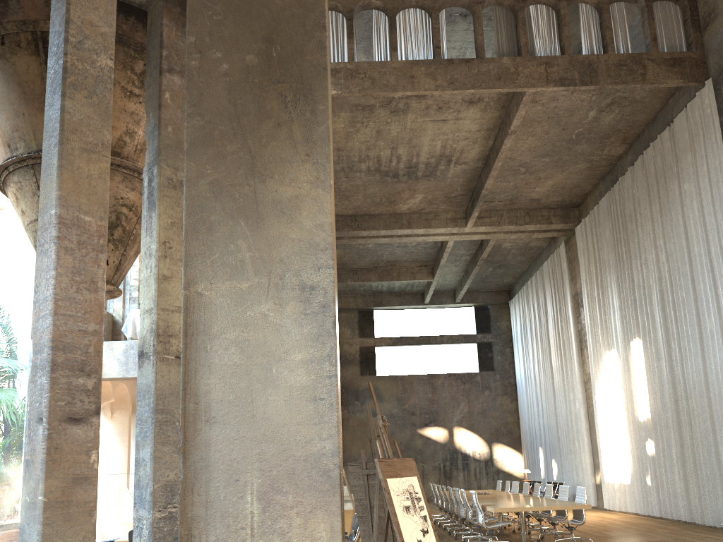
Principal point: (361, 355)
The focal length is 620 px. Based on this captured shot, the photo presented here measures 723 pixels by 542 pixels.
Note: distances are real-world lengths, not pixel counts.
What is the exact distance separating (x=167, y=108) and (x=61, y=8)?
190 cm

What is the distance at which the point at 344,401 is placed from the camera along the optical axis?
91.9ft

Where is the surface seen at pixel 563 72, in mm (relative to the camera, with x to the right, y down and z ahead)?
(4040, -5645, 12391)

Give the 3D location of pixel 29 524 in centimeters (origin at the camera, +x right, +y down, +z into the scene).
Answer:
(-187, 96, 349)

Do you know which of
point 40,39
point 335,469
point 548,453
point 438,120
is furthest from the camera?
point 548,453

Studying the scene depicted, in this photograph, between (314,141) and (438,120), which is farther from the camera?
(438,120)

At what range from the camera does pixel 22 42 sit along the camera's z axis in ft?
20.8

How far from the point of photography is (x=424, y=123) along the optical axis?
1449 cm

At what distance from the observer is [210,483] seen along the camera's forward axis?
4197 mm

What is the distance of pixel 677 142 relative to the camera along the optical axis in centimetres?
1335

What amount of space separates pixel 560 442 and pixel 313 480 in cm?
1906

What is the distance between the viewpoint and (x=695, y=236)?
12737 mm

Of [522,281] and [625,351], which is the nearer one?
[625,351]

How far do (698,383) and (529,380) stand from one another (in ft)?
41.2

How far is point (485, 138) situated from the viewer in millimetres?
15282

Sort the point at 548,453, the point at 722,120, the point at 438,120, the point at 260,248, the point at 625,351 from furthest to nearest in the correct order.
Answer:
the point at 548,453 > the point at 625,351 > the point at 438,120 > the point at 722,120 > the point at 260,248

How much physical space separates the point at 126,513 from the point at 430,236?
3330cm

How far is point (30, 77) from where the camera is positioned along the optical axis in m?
6.42

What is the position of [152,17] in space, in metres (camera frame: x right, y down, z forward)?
(-2.09, -3.38, 6.21)

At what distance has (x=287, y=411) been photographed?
4.29 metres

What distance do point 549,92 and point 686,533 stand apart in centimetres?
956

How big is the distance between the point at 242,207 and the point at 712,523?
1210 cm
